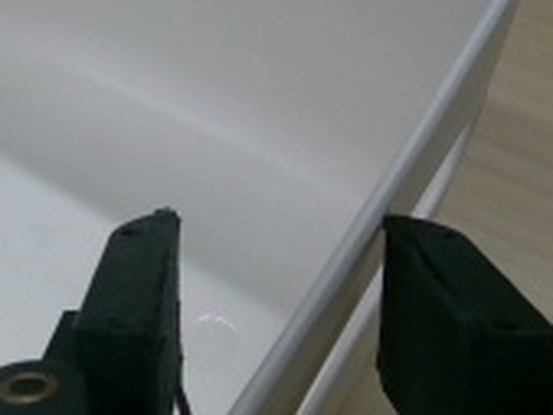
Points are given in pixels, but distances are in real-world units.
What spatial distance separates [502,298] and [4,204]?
0.702 ft

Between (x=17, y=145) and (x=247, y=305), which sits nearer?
(x=247, y=305)

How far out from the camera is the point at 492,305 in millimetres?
79

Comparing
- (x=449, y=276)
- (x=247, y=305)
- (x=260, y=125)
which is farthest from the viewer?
(x=260, y=125)

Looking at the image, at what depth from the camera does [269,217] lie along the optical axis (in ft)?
0.82

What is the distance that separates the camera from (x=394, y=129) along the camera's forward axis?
0.777 feet

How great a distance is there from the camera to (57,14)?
28.3 cm

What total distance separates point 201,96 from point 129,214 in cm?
5.4

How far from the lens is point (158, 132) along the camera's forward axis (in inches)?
10.57

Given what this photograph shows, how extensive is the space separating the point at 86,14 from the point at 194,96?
5.6 centimetres

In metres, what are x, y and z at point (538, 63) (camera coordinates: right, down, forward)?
(0.108, -0.060, 0.307)

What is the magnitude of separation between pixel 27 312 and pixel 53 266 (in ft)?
0.06

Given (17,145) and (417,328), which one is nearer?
(417,328)

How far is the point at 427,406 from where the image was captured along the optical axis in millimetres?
84

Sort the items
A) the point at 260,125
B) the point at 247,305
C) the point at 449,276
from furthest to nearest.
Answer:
1. the point at 260,125
2. the point at 247,305
3. the point at 449,276

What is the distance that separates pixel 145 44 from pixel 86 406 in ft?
0.74

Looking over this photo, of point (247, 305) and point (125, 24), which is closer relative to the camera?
point (247, 305)

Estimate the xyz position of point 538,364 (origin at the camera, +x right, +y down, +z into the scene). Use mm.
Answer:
(27, 16, 75)

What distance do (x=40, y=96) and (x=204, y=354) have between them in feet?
0.42

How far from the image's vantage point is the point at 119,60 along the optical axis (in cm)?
28.0

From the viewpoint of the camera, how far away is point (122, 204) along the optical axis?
0.25 metres

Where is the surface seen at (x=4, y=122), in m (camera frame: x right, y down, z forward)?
(-0.107, -0.033, 0.271)

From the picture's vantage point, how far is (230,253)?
0.796 ft
